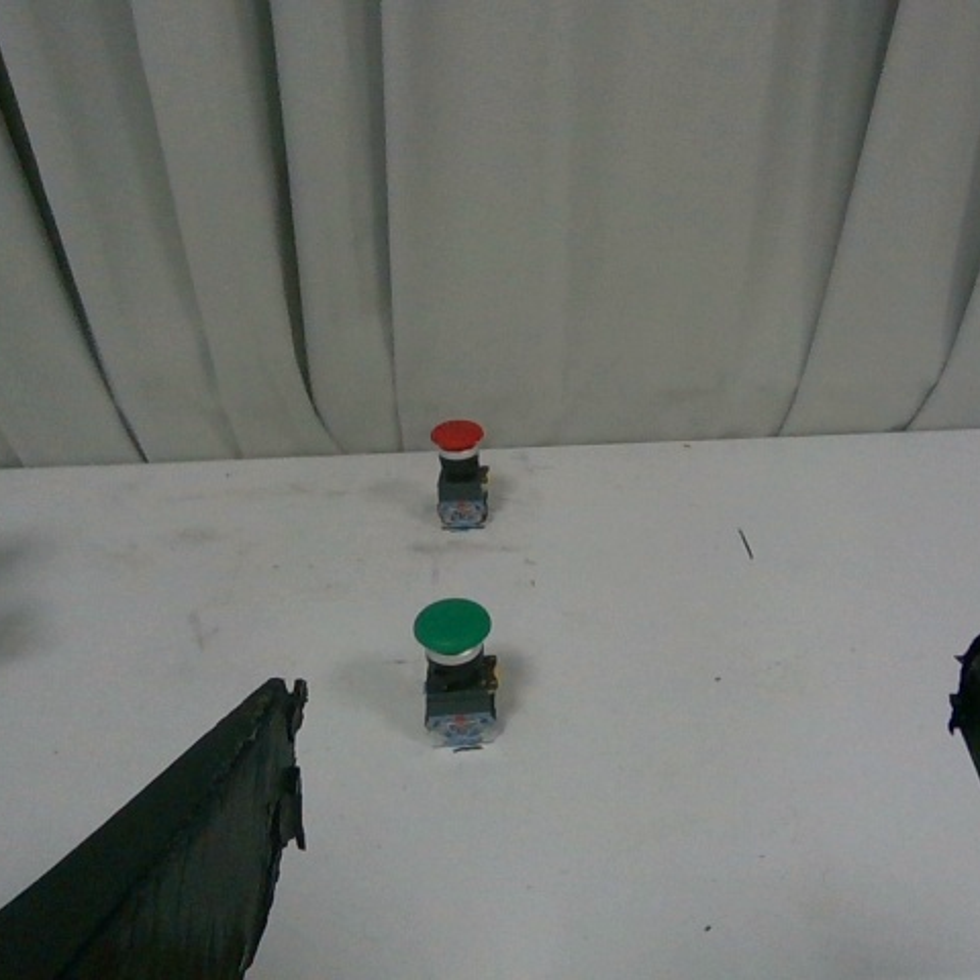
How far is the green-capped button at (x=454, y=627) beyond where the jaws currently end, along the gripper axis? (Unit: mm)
239
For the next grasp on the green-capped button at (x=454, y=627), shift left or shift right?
left
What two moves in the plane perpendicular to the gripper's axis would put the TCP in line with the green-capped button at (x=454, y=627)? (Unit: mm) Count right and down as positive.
(-47, 185)
